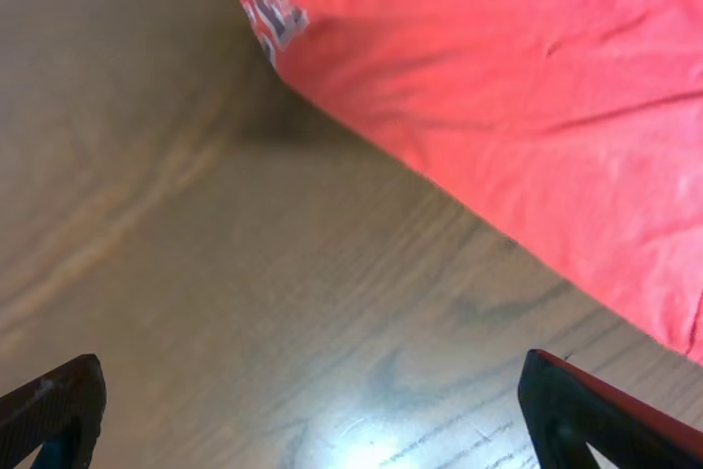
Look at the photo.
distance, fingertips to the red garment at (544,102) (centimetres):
25.3
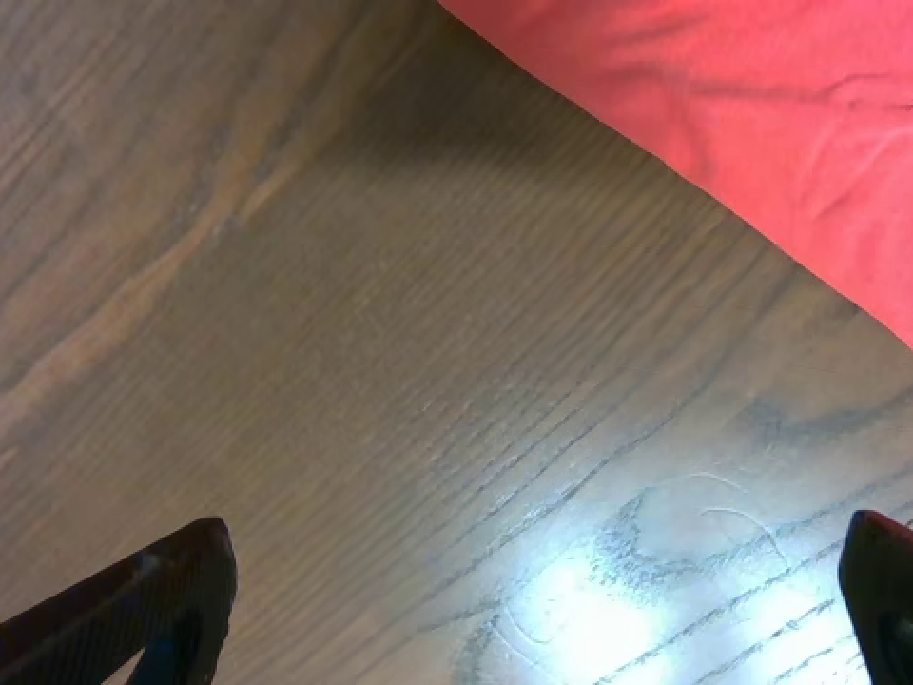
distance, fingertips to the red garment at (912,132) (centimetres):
20.5
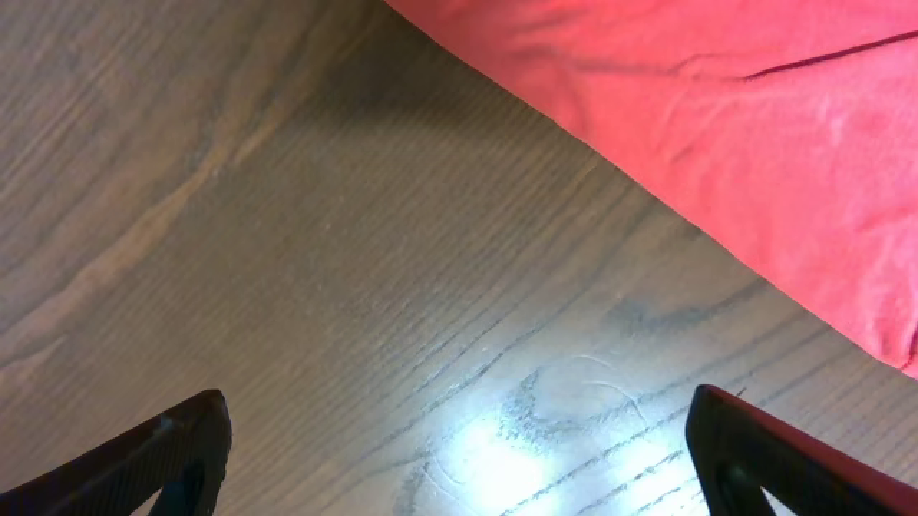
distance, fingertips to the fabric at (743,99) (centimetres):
20.5
